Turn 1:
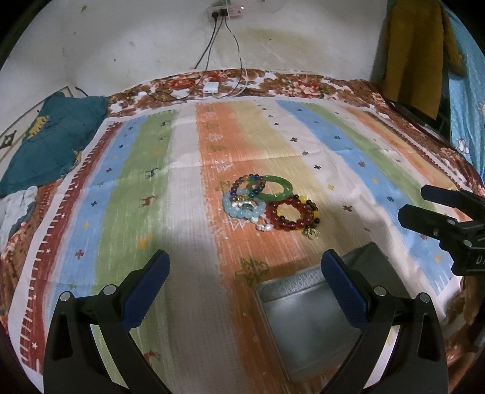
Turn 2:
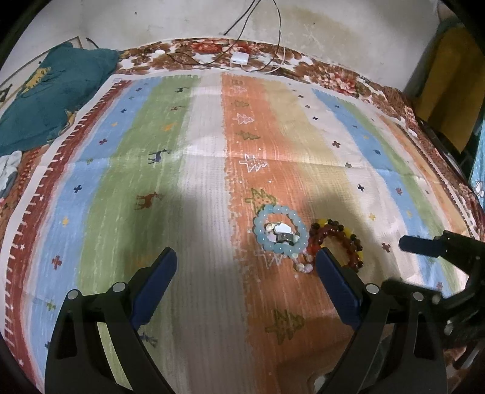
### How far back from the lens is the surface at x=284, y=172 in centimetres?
27.3 cm

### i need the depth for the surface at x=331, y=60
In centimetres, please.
72.9 cm

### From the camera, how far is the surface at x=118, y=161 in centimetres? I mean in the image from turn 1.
37.4 cm

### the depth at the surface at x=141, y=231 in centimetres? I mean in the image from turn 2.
18.1 cm

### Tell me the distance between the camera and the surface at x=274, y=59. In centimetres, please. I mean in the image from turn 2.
63.3 cm

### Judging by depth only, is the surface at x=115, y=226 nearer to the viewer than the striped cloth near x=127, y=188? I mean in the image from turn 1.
yep

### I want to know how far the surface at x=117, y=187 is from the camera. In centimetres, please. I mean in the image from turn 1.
30.8 cm

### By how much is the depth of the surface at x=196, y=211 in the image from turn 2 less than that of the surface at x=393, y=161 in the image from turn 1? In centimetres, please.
20.9 cm

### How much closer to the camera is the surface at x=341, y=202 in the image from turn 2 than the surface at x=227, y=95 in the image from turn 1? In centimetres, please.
43.4 cm

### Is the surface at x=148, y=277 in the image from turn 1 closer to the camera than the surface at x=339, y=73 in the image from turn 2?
yep

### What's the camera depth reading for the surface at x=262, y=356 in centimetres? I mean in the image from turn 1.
14.1 cm

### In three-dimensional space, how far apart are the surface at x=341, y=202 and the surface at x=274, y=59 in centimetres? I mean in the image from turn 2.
71.7 cm

